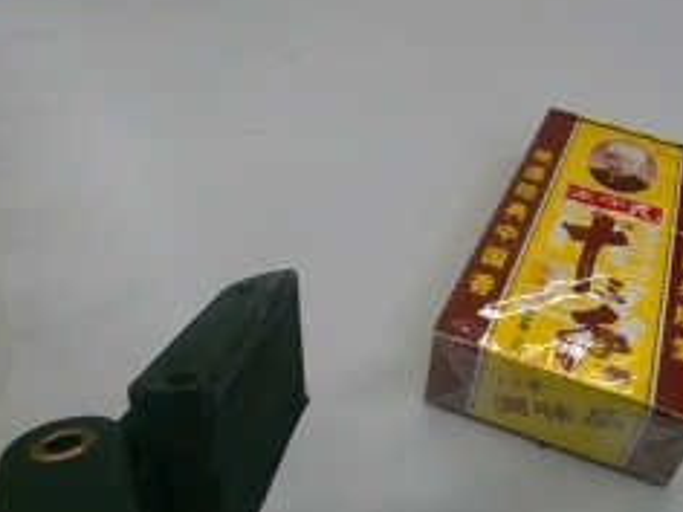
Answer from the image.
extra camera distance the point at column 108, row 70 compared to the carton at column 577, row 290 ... 13.3 cm
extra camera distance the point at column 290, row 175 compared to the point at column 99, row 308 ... 4.8 cm
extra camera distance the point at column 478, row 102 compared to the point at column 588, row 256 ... 11.4 cm
